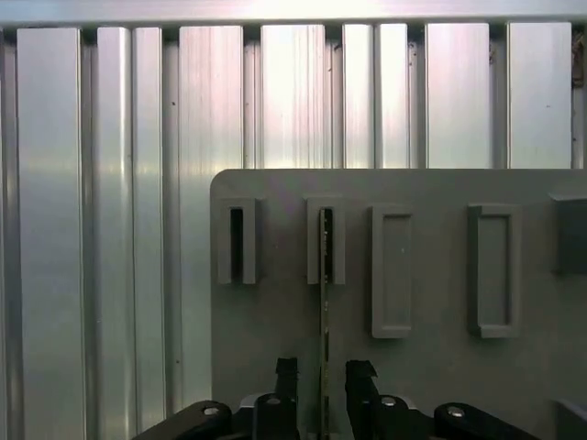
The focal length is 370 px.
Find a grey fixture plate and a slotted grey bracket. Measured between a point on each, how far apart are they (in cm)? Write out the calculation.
Grey fixture plate: pixel (415, 222), depth ≈ 16.8 cm
Slotted grey bracket: pixel (493, 228), depth ≈ 16.0 cm
Gap in the image plane ≈ 3.3 cm
Depth gap = 16.8 - 16.0 = 0.8 cm
Distance = √(gap in the image plane² + depth gap²) = √(3.3² + 0.8²) = 3.4 cm
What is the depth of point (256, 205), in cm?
15.0
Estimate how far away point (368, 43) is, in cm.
17.5
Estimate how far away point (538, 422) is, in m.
0.169
